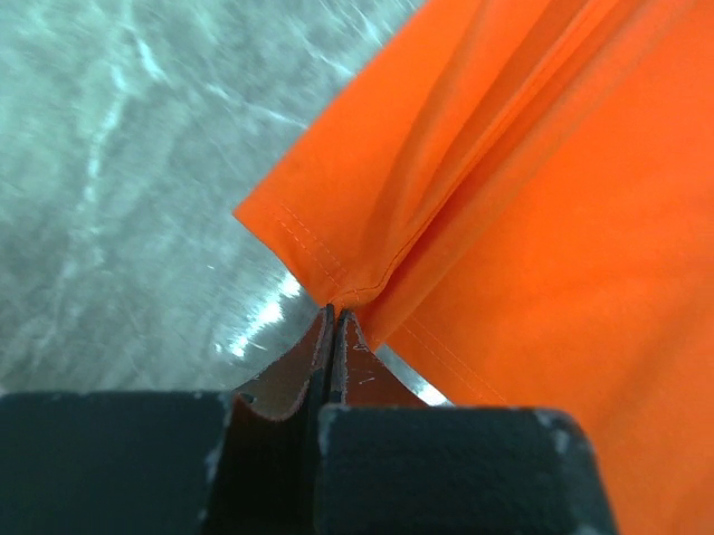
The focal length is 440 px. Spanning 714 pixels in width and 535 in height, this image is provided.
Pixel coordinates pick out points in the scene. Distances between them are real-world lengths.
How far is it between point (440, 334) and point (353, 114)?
0.359 ft

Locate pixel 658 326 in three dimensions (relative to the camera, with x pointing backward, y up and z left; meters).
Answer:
(-0.209, -0.029, -0.146)

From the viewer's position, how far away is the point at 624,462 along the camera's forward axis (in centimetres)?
20.5

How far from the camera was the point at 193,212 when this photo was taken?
0.654 ft

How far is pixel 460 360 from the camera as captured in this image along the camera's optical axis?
0.203m

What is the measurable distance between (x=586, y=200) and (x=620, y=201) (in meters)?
0.017

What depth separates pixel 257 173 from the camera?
20.1cm

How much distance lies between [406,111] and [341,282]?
0.084 meters

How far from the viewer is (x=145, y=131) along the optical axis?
0.198 meters

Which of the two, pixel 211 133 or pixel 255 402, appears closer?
pixel 255 402

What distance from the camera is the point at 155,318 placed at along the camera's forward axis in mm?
199

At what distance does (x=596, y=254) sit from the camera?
20.9 centimetres

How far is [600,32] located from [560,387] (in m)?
0.164

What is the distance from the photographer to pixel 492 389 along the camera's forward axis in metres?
0.203

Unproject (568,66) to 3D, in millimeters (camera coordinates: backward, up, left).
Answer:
(-199, 92, -97)

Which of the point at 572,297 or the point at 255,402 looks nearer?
the point at 255,402

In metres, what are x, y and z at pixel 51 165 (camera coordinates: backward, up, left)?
(-0.196, 0.046, 0.138)

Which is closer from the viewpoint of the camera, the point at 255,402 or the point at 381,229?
the point at 255,402

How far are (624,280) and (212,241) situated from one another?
19.6 cm

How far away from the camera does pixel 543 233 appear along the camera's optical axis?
0.677ft

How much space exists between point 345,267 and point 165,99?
112 millimetres
